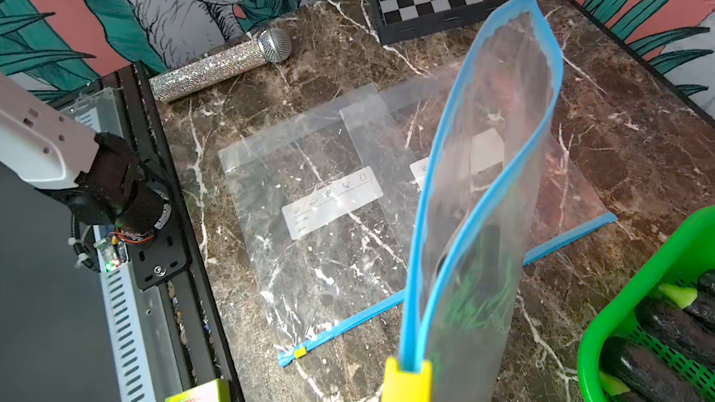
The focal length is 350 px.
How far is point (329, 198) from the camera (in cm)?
50.2
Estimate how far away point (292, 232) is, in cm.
48.7
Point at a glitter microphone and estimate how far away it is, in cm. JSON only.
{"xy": [264, 49], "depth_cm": 58.1}
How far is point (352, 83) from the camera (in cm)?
58.1
